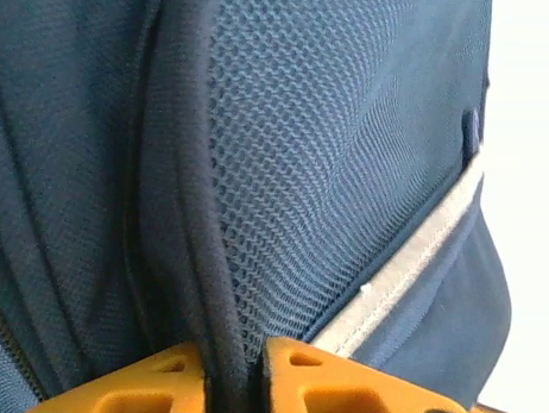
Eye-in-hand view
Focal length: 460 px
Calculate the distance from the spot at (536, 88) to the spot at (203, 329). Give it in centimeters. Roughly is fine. about 70 cm
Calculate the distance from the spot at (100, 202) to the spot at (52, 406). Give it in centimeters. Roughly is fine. about 3 cm
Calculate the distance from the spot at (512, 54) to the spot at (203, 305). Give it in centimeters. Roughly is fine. about 71 cm
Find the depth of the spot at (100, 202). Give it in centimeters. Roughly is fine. about 8 cm
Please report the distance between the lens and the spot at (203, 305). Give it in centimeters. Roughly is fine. about 8 cm
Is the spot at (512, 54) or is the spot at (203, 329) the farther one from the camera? the spot at (512, 54)
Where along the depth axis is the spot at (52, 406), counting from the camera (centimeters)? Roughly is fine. about 6 cm
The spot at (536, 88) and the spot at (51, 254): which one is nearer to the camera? the spot at (51, 254)
